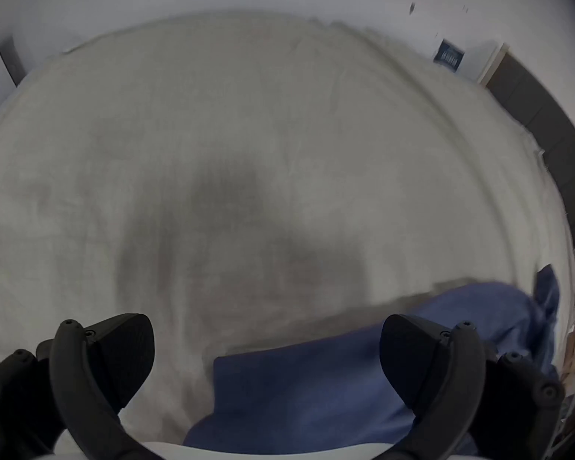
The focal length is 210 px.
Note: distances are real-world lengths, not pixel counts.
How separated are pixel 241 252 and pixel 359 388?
0.10 m

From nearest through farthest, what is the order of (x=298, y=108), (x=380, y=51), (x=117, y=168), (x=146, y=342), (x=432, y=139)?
(x=146, y=342) → (x=117, y=168) → (x=298, y=108) → (x=432, y=139) → (x=380, y=51)

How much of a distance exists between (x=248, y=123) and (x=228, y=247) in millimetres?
114

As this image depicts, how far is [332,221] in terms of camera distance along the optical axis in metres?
0.15

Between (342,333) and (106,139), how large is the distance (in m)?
0.25

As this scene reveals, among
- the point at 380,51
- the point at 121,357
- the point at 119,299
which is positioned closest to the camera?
the point at 121,357

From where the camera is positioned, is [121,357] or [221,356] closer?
[121,357]

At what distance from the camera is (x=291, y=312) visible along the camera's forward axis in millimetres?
119

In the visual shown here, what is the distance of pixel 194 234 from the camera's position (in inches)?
4.89

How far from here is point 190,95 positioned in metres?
0.17

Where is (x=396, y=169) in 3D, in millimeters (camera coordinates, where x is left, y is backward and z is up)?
(-105, -181, 55)

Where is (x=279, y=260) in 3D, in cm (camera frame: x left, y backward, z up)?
(0.5, -12.9, -1.8)

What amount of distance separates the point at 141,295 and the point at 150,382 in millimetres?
55

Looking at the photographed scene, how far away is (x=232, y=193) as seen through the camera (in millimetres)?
140

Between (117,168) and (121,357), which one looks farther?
(117,168)

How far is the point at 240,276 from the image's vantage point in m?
0.12

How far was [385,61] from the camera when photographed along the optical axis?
32.0 centimetres

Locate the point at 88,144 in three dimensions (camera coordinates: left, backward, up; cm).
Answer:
(19.1, -13.1, 8.0)

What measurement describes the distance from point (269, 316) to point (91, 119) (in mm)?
269

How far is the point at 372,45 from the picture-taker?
1.196 ft

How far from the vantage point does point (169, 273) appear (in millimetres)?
112

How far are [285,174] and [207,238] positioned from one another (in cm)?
7.4
